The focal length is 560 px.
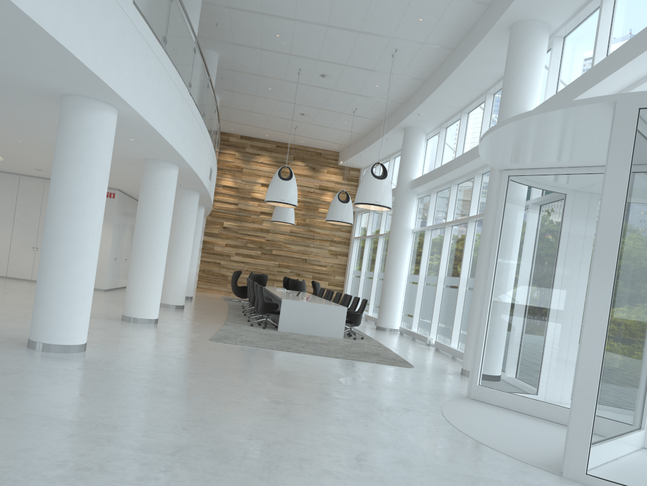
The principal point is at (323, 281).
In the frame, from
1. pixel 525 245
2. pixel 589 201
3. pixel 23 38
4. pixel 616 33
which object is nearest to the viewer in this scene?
pixel 23 38

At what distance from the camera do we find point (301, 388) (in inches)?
263

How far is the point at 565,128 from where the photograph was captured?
215 inches

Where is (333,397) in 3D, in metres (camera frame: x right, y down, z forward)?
(0.11, 1.33, 6.45)

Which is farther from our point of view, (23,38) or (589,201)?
(589,201)

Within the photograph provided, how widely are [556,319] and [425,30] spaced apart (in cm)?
740

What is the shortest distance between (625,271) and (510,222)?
306cm

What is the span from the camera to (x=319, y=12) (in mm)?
11505

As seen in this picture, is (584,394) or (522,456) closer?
(584,394)

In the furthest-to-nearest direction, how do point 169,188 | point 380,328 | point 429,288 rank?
point 380,328, point 429,288, point 169,188

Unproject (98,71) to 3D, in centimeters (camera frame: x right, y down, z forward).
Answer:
(-234, -219, 583)

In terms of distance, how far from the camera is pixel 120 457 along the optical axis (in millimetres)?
3689

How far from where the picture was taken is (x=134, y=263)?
10.6m

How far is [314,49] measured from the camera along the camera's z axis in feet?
43.9

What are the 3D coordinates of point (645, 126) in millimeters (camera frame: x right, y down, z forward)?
(2566, -1234, 4467)

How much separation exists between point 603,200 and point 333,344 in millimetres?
7445

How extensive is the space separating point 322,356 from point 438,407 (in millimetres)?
3209

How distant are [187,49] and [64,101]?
319cm

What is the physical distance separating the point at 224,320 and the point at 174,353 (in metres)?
5.43

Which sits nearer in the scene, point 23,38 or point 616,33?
point 23,38

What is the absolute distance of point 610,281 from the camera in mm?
4518

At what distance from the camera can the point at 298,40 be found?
513 inches

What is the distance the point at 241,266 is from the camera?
23.5 metres
